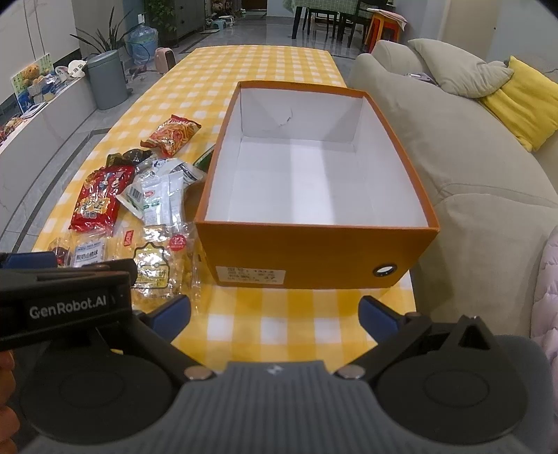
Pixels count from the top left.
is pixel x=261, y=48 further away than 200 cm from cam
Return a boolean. False
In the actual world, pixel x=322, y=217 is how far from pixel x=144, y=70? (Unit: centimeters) Approximately 249.6 cm.
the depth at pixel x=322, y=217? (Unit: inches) Approximately 14.2 in.
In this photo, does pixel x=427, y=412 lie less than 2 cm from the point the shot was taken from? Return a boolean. False
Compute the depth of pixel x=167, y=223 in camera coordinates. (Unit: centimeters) Approximately 30.5 cm.
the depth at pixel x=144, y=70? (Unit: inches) Approximately 73.3 in.
